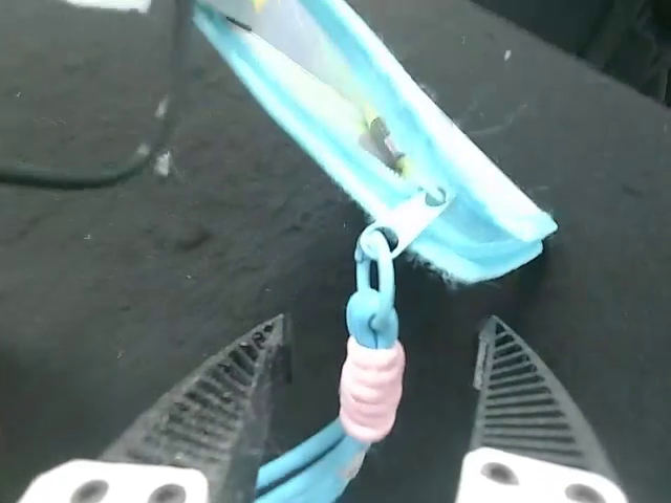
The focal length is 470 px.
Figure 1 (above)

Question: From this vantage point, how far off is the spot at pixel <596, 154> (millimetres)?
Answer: 338 millimeters

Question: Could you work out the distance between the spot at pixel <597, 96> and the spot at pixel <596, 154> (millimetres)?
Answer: 78 millimeters

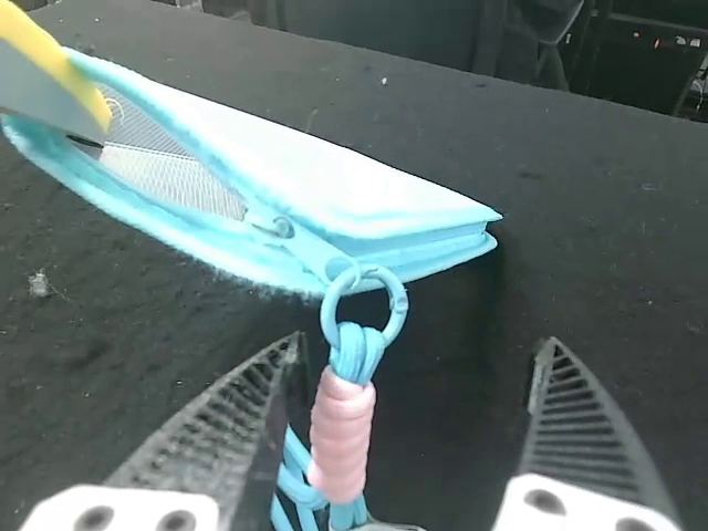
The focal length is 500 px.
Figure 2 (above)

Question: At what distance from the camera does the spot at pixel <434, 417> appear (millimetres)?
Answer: 216 millimeters

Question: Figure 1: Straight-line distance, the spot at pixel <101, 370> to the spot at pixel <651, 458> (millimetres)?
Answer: 244 millimeters

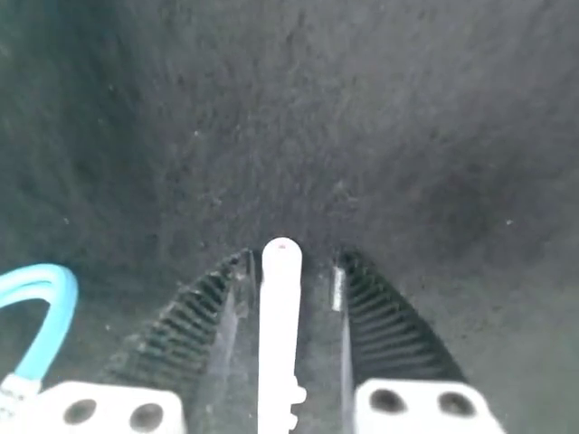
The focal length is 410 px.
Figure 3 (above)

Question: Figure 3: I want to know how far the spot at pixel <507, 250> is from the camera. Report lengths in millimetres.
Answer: 124 millimeters

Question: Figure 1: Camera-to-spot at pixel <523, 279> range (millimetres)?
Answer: 261 millimeters

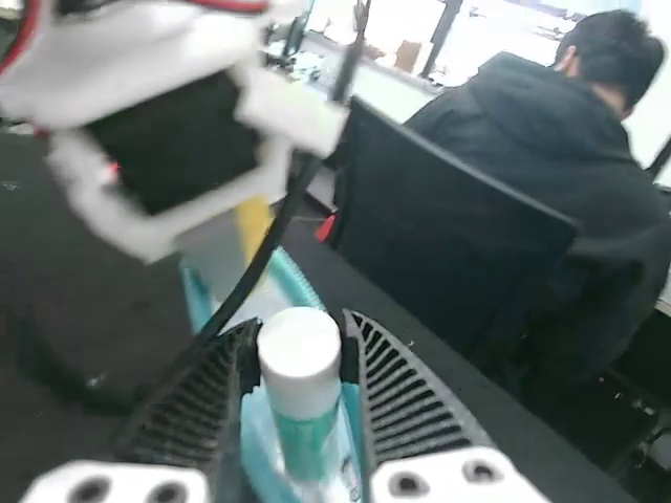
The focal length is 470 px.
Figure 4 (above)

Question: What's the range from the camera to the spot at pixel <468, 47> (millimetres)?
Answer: 2732 millimeters

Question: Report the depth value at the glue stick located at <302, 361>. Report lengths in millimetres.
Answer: 115 millimeters

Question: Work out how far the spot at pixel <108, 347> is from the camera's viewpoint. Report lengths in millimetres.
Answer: 323 millimeters

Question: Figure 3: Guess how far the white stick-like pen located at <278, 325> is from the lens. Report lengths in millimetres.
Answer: 131 millimeters

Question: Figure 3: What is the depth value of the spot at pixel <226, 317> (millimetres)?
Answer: 106 millimeters

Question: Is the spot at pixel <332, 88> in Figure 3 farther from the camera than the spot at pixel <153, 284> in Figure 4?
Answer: no

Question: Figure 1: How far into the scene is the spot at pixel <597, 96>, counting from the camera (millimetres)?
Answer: 385 millimeters

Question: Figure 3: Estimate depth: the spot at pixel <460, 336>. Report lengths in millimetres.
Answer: 141 millimeters

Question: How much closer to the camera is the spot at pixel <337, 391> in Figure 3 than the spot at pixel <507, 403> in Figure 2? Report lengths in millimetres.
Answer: 69 millimeters

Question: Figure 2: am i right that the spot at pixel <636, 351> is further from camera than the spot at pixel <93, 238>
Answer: no

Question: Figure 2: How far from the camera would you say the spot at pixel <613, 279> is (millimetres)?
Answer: 266 millimeters

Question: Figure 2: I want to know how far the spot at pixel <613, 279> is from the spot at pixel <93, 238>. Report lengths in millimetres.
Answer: 294 millimeters

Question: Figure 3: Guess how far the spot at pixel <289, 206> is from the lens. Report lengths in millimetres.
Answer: 120 millimeters

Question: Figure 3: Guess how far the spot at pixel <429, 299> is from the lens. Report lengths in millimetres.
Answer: 134 millimeters

